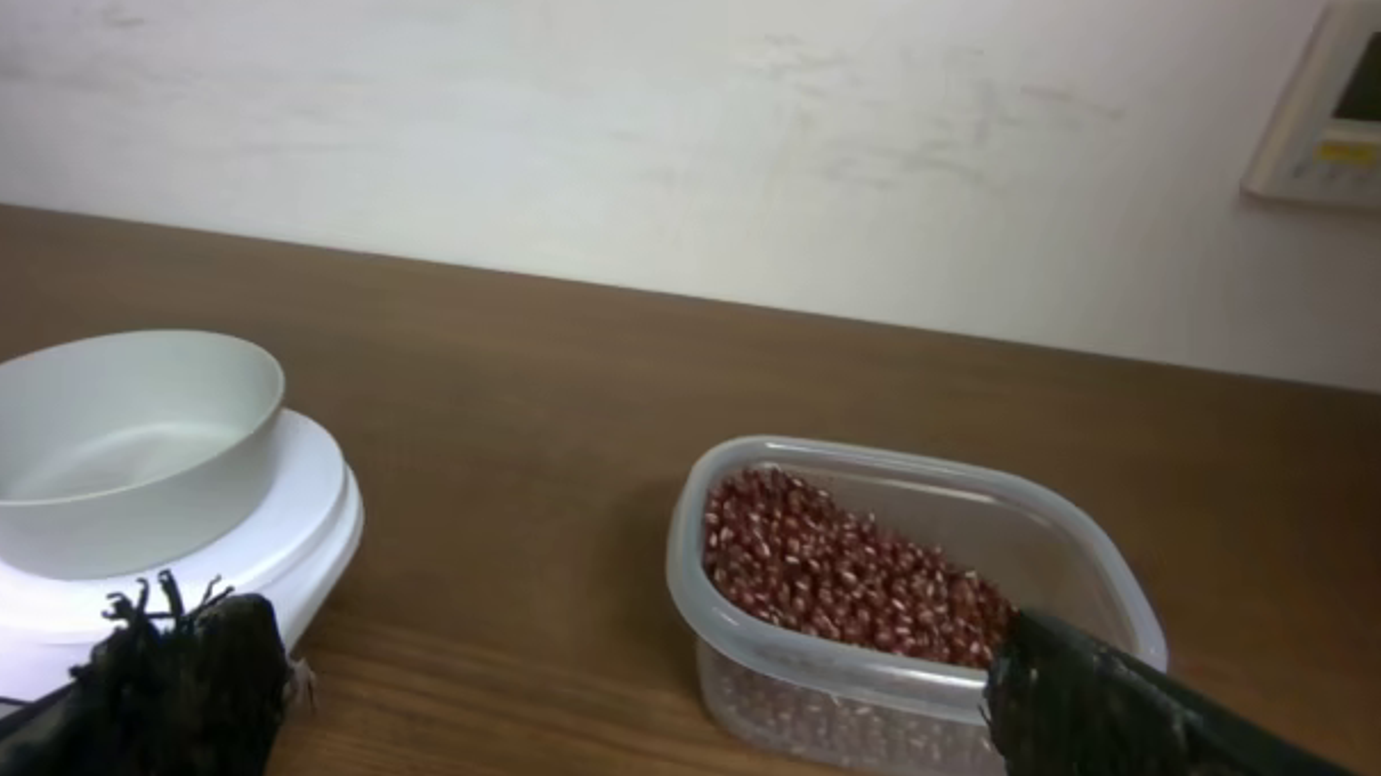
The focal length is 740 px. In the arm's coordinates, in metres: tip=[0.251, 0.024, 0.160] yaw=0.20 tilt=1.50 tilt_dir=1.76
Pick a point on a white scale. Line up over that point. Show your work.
White scale: at (19, 624)
Where the gripper would land: below the image
Error right in the image ≈ -0.205 m
Error up in the image ≈ 0.111 m
Image right, in the arm's axes = (cos(yaw), sin(yaw)) = (cos(0.20), sin(0.20)) = (0.980, 0.199)
Image up, in the arm's axes = (-sin(yaw), cos(yaw)) = (-0.199, 0.980)
Move = error right · image right + error up · image up = -0.205 · (0.980, 0.199) + 0.111 · (-0.199, 0.980) = (-0.223, 0.068) m
Goal = tip + move = (0.251, 0.024) + (-0.223, 0.068) = (0.028, 0.092) m
Length of the move = √((-0.223)² + 0.068²) = 0.233 m
Lined up before moving (within 0.02 m)? 0.233 ≥ 0.02, so no
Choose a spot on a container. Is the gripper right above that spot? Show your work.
Container: at (99, 464)
Where the gripper would land: below the image
Error right in the image ≈ -0.229 m
Error up in the image ≈ 0.190 m
Image right, in the arm's axes = (cos(yaw), sin(yaw)) = (cos(0.20), sin(0.20)) = (0.980, 0.199)
Image up, in the arm's axes = (-sin(yaw), cos(yaw)) = (-0.199, 0.980)
Move = error right · image right + error up · image up = -0.229 · (0.980, 0.199) + 0.190 · (-0.199, 0.980) = (-0.262, 0.141) m
Goal = tip + move = (0.251, 0.024) + (-0.262, 0.141) = (-0.011, 0.165) m
Length of the move = √((-0.262)² + 0.141²) = 0.298 m
Lined up (within 0.02 m)? 0.298 ≥ 0.02, so no
